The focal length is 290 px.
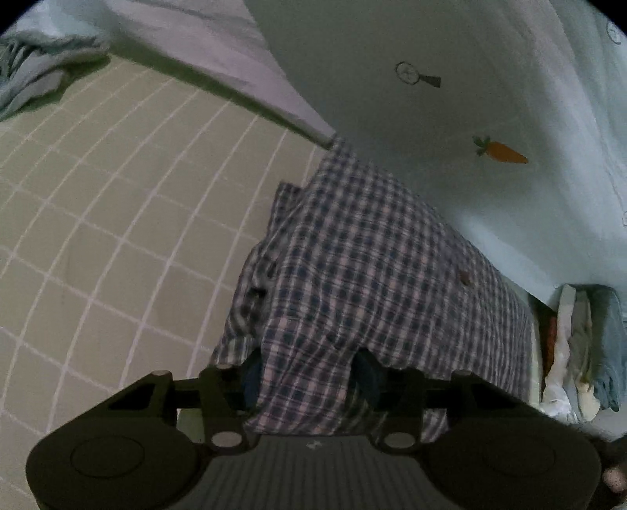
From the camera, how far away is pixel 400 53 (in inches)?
8.41

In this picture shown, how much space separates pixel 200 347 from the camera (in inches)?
6.34

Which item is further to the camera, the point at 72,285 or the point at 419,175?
the point at 419,175

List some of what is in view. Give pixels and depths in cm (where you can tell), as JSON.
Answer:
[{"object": "crumpled grey garment", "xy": [31, 74]}, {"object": "green gridded mat", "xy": [97, 219], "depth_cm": 15.0}]

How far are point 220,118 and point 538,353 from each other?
2.278 feet

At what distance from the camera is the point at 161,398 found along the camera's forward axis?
73 millimetres

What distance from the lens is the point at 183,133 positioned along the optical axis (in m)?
0.213

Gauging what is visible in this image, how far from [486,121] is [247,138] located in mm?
255

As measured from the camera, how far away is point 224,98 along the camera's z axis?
25.9 cm

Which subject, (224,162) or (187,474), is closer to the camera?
(187,474)

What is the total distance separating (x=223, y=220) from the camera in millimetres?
204

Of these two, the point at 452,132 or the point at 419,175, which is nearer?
the point at 452,132

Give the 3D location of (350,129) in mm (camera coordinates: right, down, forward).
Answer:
(44, -178, 311)

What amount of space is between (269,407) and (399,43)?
324 millimetres

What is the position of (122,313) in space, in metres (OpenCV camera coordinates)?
(-0.111, 0.020, 0.142)

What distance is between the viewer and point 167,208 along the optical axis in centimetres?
18.3

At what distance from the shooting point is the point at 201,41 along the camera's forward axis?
0.234 m

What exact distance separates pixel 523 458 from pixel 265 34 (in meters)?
0.362
